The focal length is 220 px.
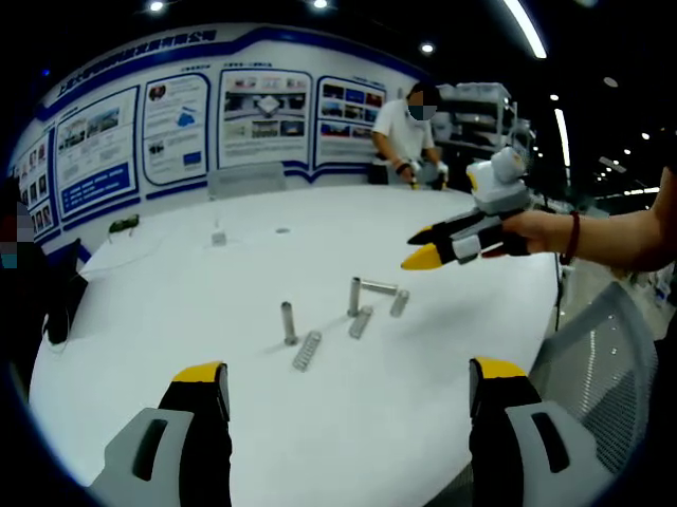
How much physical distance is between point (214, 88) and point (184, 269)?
6.753ft

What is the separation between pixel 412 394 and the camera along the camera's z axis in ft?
0.64

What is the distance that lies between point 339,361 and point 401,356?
74mm

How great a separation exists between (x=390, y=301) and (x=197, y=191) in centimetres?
216.6

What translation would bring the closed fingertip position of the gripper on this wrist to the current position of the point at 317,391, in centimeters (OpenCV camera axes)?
(-3.1, 7.6, 8.2)

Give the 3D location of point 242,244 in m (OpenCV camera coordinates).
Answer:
(-0.244, -0.035, 0.499)

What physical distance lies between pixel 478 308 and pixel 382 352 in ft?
0.64

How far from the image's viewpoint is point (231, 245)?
49.1 cm

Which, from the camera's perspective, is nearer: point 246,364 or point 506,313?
point 246,364

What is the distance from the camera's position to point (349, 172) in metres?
2.60

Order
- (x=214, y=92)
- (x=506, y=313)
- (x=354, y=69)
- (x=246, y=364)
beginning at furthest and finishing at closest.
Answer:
(x=354, y=69), (x=214, y=92), (x=506, y=313), (x=246, y=364)

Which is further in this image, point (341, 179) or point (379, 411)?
point (341, 179)

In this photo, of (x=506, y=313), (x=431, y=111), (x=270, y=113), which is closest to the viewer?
(x=506, y=313)

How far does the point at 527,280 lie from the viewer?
40.5 centimetres

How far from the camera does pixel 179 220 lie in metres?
0.68

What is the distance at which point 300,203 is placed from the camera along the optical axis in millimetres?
870

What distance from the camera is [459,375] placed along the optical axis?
210mm

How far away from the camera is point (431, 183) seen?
1536 mm

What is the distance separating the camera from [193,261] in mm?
411

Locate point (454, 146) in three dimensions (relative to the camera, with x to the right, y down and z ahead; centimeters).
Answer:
(131.5, -135.2, 221.2)

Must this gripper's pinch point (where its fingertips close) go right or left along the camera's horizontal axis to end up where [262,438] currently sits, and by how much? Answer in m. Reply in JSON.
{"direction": "left", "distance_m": 0.076}

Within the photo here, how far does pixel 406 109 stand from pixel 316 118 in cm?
113.9

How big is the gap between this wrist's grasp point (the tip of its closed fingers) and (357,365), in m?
0.13

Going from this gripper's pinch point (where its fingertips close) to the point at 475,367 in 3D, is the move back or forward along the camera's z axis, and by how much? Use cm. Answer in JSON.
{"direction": "back", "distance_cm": 3.2}

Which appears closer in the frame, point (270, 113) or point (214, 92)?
point (214, 92)

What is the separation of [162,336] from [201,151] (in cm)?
206.2

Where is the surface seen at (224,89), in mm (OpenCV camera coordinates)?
(-1111, -1577, 1406)
